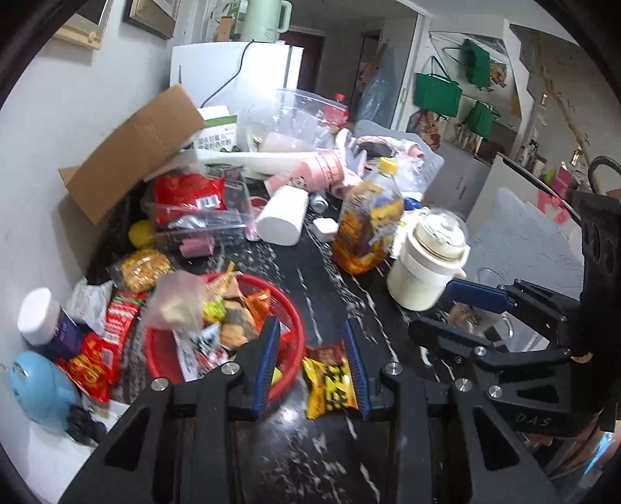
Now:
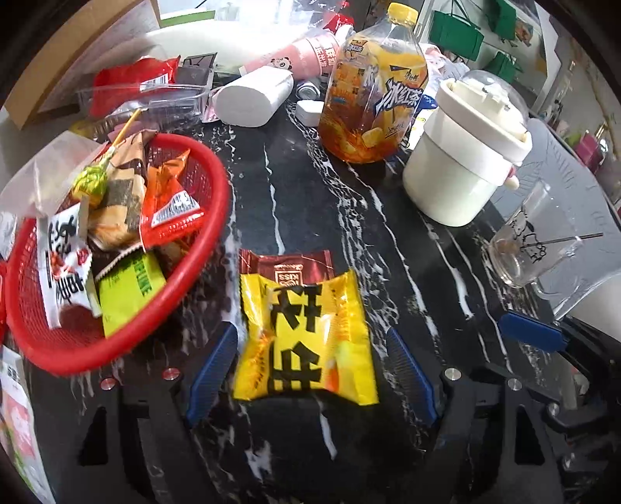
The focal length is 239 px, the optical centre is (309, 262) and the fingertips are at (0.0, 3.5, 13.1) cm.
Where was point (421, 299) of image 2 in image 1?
[397, 359]
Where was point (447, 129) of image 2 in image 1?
[411, 259]
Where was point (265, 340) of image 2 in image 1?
[319, 389]
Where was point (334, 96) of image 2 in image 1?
[342, 232]
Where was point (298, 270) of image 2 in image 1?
[330, 352]
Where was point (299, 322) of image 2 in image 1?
[336, 379]
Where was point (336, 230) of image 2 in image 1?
[347, 324]
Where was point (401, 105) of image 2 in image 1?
[386, 235]
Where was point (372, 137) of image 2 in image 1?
[367, 259]
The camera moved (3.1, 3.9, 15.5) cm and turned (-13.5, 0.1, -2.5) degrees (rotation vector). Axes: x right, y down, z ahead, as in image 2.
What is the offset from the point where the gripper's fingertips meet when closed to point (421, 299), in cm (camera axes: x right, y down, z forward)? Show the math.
In image 1: (397, 359)
Lens distortion: too large to triangulate
Depth by eye ≈ 17.1 cm
Right of the camera ≈ 8.8 cm
Down from the camera ≈ 2.9 cm
Offset = (right, down, depth) - fingertips = (8.8, 2.9, 17.1) - (0.0, 3.5, 13.1) = (8.8, -0.6, 4.0) cm
If I closed now, would that point be between the fingertips? no
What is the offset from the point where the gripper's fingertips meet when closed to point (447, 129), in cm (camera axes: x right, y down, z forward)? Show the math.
In image 1: (411, 259)
Lens distortion: too large to triangulate
Depth by eye ≈ 14.9 cm
Right of the camera ≈ 11.3 cm
Down from the camera ≈ -10.9 cm
Offset = (right, down, depth) - fingertips = (11.3, -10.9, 14.9) - (0.0, 3.5, 13.1) = (11.3, -14.4, 1.8) cm
If I closed now, would that point be between the fingertips? no
